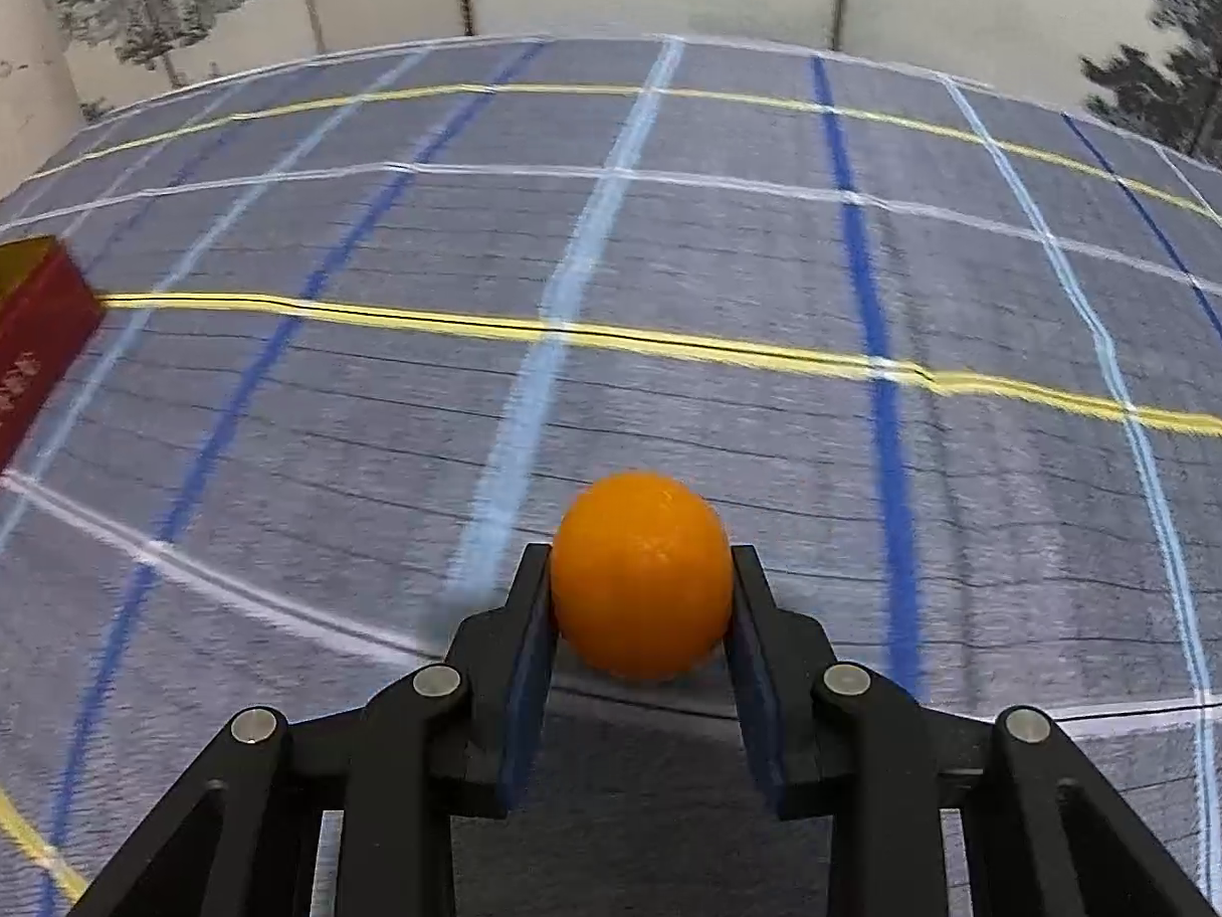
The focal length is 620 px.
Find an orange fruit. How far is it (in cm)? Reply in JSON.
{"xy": [638, 549], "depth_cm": 9.7}
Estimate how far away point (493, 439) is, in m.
0.170
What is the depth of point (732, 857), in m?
0.099
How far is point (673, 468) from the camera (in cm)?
16.3
